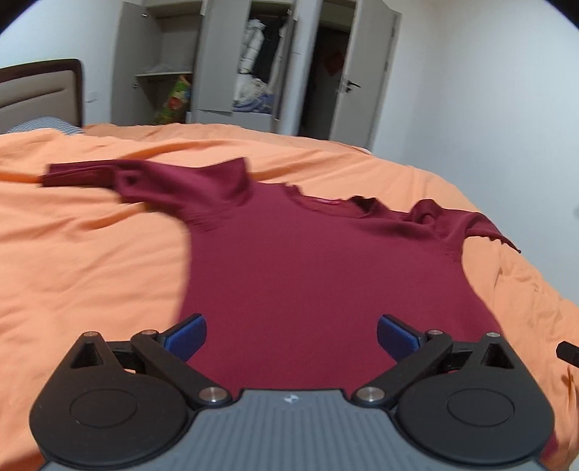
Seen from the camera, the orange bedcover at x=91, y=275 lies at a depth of 25 cm.
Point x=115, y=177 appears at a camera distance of 41 cm.
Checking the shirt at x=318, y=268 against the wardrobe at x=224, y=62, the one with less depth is the shirt.
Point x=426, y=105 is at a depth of 230 cm.
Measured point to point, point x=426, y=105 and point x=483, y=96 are 91 cm apart.
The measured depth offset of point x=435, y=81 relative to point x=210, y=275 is 179 cm.
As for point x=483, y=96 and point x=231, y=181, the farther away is point x=483, y=96.
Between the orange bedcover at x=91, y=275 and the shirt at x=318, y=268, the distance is 27 cm.
